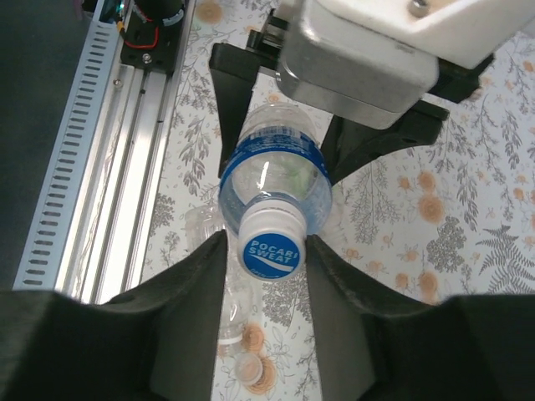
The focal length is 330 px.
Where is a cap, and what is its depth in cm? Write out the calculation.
Position in the image: (272, 234)
Edges: (270, 280), (273, 200)
Size in the image = sqrt((273 - 270)^2 + (280 - 200)^2) = 80 px
Actual size ≈ 3.5 cm
Distance from the camera = focal length * actual size / size in the image = 330 * 3.5 / 80 = 14.4 cm
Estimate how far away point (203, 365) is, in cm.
9.3
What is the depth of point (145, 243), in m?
0.39
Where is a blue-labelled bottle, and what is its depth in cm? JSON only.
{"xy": [276, 196], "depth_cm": 15.6}
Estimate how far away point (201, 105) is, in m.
0.45
